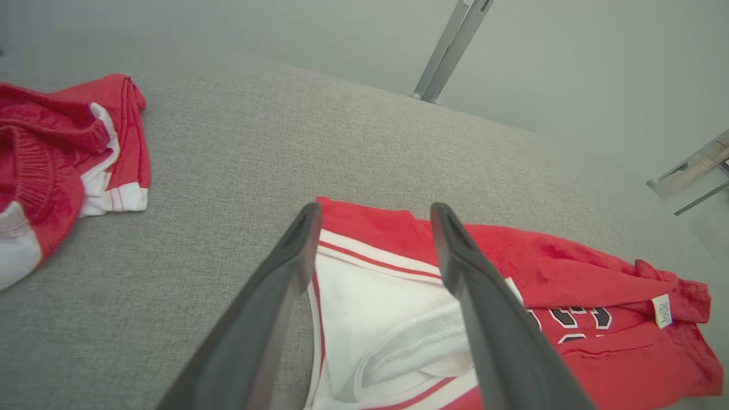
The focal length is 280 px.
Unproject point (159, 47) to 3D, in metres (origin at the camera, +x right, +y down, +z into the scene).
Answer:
(-0.243, -0.178, 0.318)

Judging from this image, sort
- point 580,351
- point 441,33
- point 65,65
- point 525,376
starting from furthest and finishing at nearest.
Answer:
1. point 441,33
2. point 65,65
3. point 580,351
4. point 525,376

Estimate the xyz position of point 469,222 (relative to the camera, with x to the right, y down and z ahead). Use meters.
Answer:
(0.106, 0.027, 0.279)

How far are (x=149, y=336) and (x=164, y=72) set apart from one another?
268 millimetres

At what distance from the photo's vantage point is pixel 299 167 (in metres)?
0.25

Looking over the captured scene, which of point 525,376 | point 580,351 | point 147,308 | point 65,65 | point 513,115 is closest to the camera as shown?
point 525,376

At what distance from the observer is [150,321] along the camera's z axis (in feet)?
0.51

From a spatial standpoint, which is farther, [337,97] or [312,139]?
[337,97]

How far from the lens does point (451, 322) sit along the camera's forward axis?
0.16 metres

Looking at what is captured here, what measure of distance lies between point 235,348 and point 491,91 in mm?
856

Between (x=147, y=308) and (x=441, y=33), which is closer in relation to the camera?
(x=147, y=308)

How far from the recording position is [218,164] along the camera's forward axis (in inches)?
9.07

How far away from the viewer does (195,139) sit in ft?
0.79

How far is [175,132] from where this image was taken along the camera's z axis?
0.780ft

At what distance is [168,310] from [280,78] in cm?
28.5

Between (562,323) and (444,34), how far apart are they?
0.63 meters

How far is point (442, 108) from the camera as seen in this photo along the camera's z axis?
1.506 ft

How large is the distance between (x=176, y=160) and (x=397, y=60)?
59.0 cm

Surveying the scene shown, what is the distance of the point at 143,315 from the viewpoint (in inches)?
6.12

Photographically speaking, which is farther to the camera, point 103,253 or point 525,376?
point 103,253

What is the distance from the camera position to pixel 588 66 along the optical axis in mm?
711

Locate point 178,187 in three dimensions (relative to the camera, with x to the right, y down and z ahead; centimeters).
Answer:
(-14.1, -0.7, 20.7)

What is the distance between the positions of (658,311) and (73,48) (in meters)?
0.68
